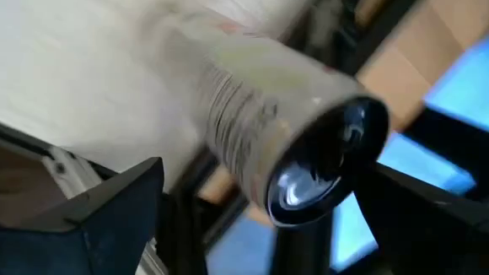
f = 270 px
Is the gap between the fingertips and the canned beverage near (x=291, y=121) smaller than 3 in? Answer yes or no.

yes

